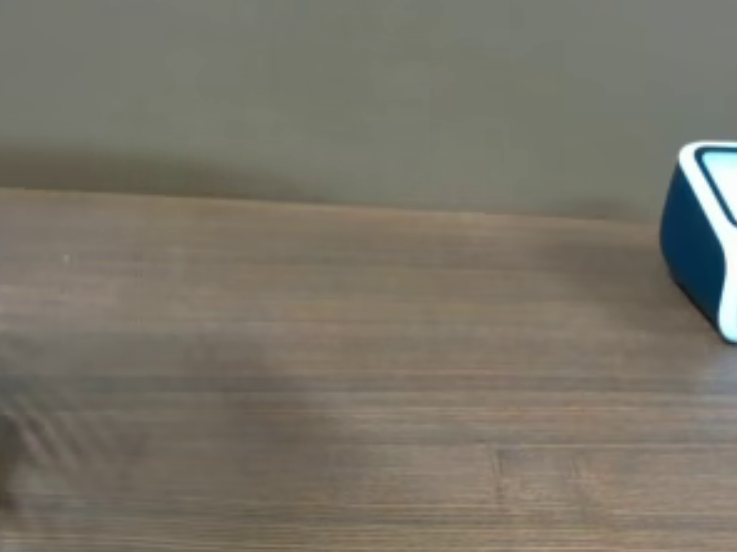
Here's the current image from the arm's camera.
Point (38, 41) vs point (488, 415), which is nearer the lens? Tell me briefly.
=> Closer: point (488, 415)
What's the z-distance of point (710, 6) from the camera? Tell me briefly.
=> 560 millimetres, roughly.
How much distance separates the camera from point (623, 98)? Tell me briefly.
=> Around 593 millimetres.
Estimate the camera's range to point (88, 435). Tell me briefly.
=> It's about 379 millimetres away.
Give an estimate of the distance between point (630, 463) and point (488, 415). Tell me briefly.
=> Close to 73 millimetres.
